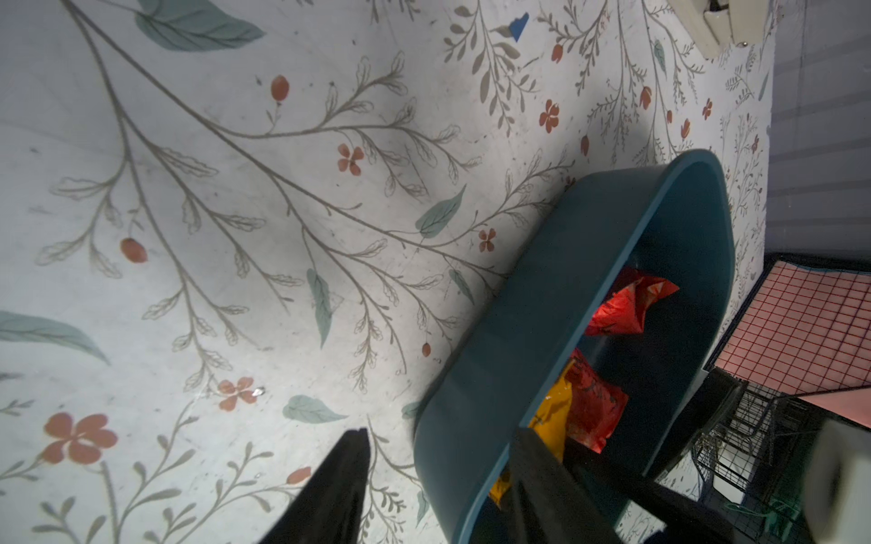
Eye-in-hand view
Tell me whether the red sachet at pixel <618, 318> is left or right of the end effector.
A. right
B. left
A. right
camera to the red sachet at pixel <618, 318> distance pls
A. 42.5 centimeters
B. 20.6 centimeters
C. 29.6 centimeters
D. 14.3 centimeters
B. 20.6 centimeters
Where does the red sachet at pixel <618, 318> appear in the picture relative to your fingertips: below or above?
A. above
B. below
A. above
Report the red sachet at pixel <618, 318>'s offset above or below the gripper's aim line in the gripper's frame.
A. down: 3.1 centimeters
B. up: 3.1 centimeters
A. down: 3.1 centimeters
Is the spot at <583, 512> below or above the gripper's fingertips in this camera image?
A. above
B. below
B. below
